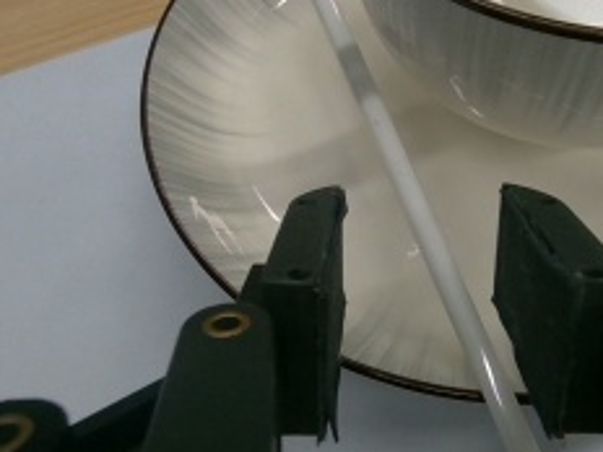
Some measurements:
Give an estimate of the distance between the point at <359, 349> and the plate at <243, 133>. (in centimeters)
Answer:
7.6 cm
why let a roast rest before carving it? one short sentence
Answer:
Resting helps the meat hold on to its juices when it's cut.
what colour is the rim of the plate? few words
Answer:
dark brown, almost black
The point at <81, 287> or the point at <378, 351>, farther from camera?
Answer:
The point at <81, 287>
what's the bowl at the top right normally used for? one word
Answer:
Eating
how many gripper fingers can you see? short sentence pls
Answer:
There are two gripper fingers in view.
